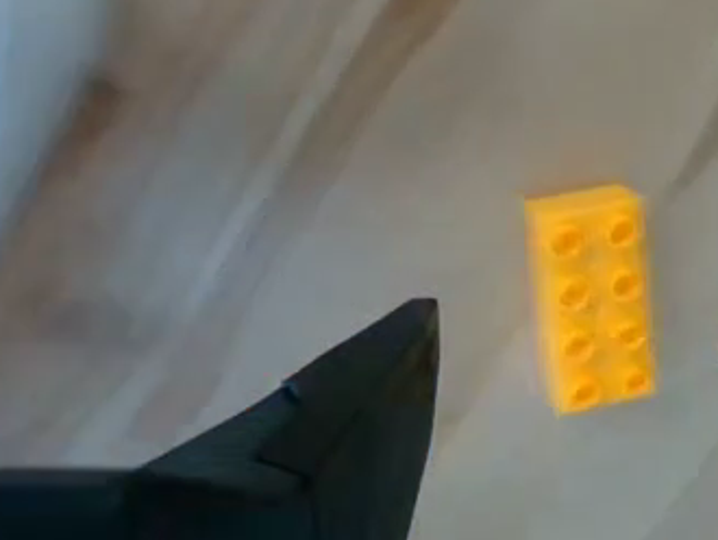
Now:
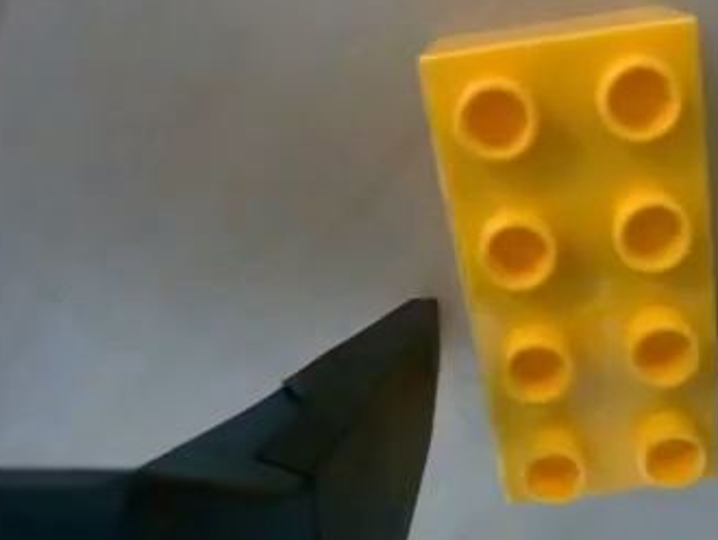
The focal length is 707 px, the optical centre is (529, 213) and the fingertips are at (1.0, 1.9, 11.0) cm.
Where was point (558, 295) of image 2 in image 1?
[587, 314]
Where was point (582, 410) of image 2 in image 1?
[597, 364]
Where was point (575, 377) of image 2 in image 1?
[594, 349]
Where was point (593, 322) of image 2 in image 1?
[601, 325]
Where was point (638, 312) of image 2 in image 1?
[619, 319]
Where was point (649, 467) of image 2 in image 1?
[626, 388]
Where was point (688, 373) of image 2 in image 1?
[640, 343]
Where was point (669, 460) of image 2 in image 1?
[634, 384]
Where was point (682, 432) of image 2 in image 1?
[638, 370]
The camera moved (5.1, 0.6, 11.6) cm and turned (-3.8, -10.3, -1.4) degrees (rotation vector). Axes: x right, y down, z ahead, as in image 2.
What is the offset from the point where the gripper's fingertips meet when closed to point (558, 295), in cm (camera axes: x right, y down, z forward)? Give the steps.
Match in image 1: (587, 314)
Lens distortion: small
With the camera's turn undone = (587, 314) rotated by (3.8, 10.3, 1.4) degrees = (715, 272)
Disparity in x = 715 - 558 = 157 px
Pixels from centre = 715 - 529 = 186 px
Depth = (focal length * move right - pixels from centre * move ahead) / disparity = (707 * 5.1 - 186 * 11.6) / 157 = (3605.7 - 2157.6) / 157 = 1448.1 / 157 = 9.2 cm
Right of the camera = (x - centre x) * depth / focal length = (558 - 529) * 9.2 / 707 = 0.4 cm
Down from the camera = (y - centre y) * depth / focal length = (295 - 213) * 9.2 / 707 = 1.1 cm
Offset = (right, down, depth) - fingertips = (0.4, 1.1, 9.2) - (1.0, 1.9, 11.0) = (-0.6, -0.8, -1.8) cm
Between the fingers? maybe
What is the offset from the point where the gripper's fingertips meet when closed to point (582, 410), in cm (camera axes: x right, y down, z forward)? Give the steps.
Match in image 1: (597, 364)
Lens distortion: small
With the camera's turn undone = (597, 364) rotated by (3.8, 10.3, 1.4) degrees = (724, 323)
Disparity in x = 724 - 582 = 142 px
Pixels from centre = 724 - 529 = 195 px
Depth = (focal length * move right - pixels from centre * move ahead) / disparity = (707 * 5.1 - 195 * 11.6) / 142 = (3605.7 - 2262) / 142 = 1343.7 / 142 = 9.5 cm
Right of the camera = (x - centre x) * depth / focal length = (582 - 529) * 9.5 / 707 = 0.7 cm
Down from the camera = (y - centre y) * depth / focal length = (410 - 213) * 9.5 / 707 = 2.6 cm
Offset = (right, down, depth) - fingertips = (0.7, 2.6, 9.5) - (1.0, 1.9, 11.0) = (-0.3, 0.7, -1.5) cm
Between the fingers? yes
